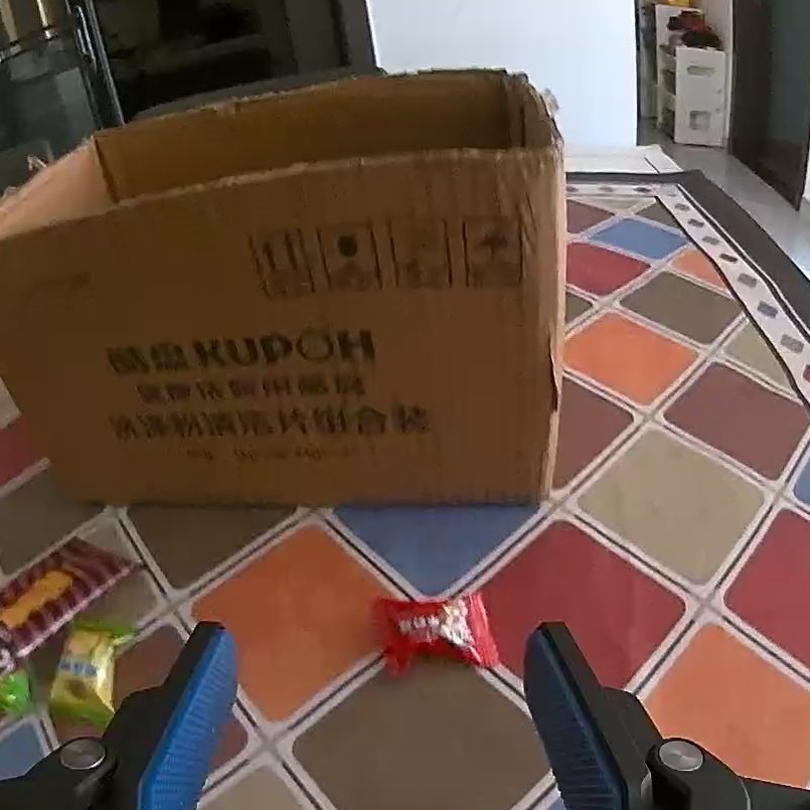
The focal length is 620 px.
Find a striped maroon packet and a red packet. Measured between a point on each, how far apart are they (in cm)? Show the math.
Striped maroon packet: pixel (50, 595), depth ≈ 22.7 cm
Red packet: pixel (435, 630), depth ≈ 20.2 cm
Gap across the image ≈ 15.4 cm
Depth gap = 22.7 - 20.2 = 2.5 cm
Distance = √(gap across the image² + depth gap²) = √(15.4² + 2.5²) = 15.6 cm
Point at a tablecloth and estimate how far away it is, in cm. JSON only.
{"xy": [674, 479], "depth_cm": 25.1}
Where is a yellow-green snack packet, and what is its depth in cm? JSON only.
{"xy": [86, 672], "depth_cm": 20.5}
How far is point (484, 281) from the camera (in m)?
0.178
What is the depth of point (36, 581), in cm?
23.3
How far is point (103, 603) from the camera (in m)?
0.246
